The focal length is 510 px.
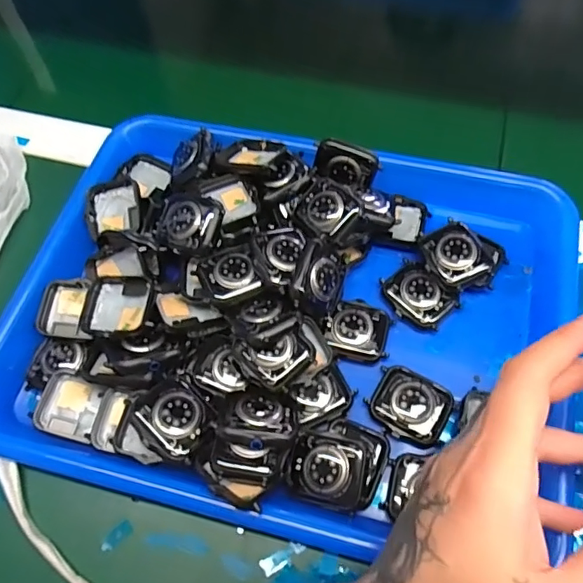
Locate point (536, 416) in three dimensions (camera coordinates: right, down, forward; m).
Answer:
(0.089, 0.046, 0.181)

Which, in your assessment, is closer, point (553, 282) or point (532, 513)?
point (532, 513)

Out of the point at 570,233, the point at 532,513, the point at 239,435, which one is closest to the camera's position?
the point at 532,513

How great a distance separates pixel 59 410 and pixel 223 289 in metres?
0.12

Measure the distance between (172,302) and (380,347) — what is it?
0.13 m

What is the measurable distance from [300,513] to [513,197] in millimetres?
242

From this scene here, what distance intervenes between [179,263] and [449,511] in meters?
0.21

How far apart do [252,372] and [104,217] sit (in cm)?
15.7

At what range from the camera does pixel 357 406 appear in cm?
29.6

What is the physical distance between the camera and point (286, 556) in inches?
10.64

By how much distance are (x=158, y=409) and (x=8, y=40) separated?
0.95 m

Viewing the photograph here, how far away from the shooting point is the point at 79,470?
0.930ft

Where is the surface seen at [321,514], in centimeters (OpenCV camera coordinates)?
(1.6, 11.8, 26.7)

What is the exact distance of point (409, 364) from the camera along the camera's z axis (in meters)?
0.31

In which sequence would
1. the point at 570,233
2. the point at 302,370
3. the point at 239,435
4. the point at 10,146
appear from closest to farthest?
the point at 239,435 < the point at 302,370 < the point at 570,233 < the point at 10,146

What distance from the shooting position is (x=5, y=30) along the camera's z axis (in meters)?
0.90

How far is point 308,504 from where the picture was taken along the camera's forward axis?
0.877ft

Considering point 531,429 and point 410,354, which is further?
point 410,354

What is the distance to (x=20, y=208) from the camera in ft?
1.25

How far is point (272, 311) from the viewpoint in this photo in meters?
0.29

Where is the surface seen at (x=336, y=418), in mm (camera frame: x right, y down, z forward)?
(26, 73, 291)

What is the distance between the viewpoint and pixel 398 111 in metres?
1.98

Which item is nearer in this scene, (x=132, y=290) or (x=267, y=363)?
(x=267, y=363)
